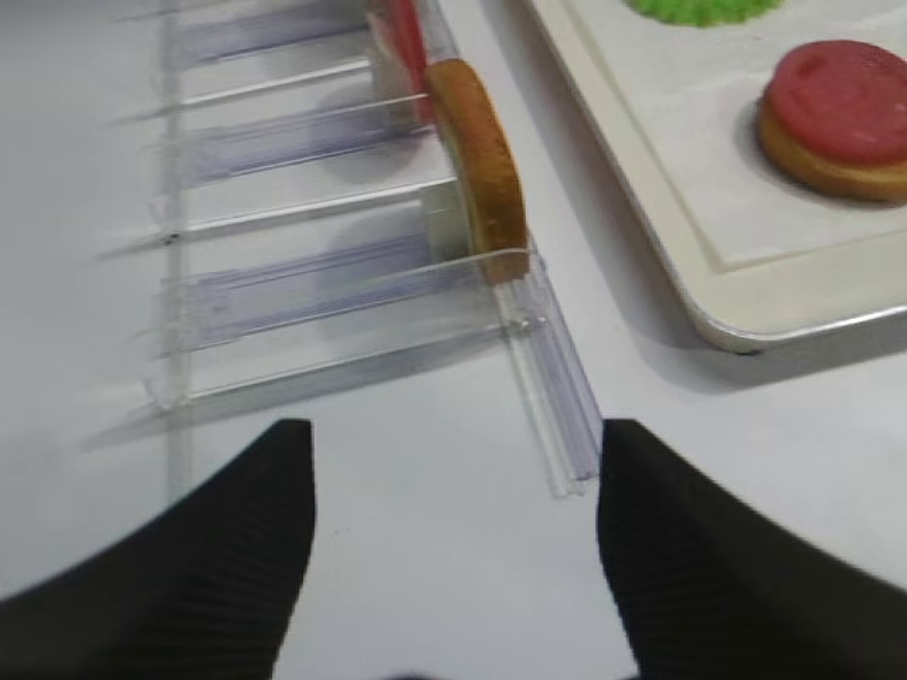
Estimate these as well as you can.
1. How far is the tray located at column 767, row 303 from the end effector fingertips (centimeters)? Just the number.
24.8
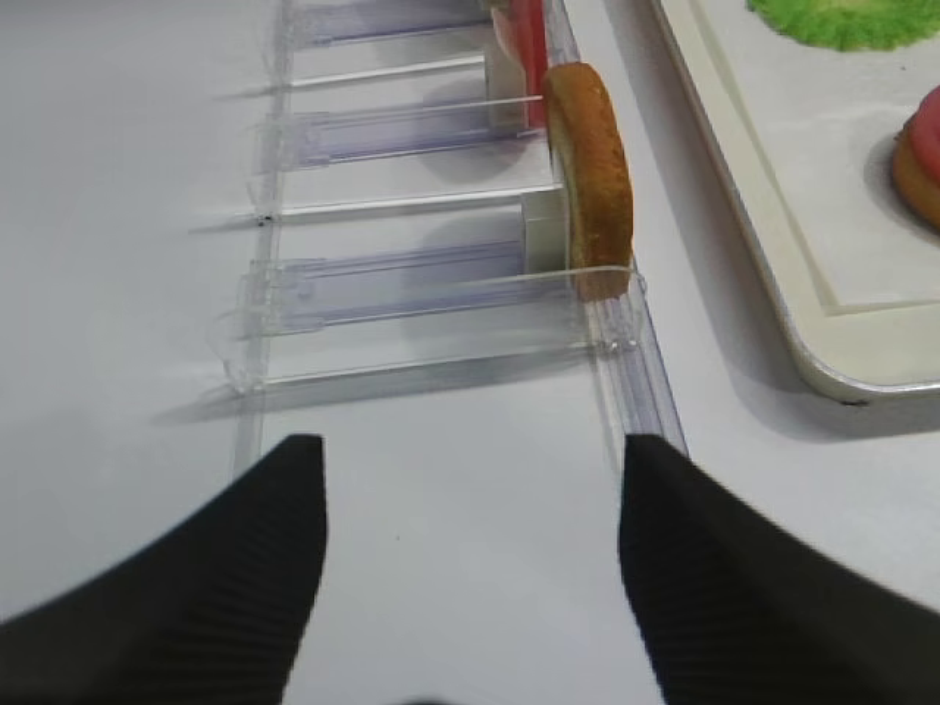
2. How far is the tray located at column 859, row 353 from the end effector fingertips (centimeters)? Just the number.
25.1
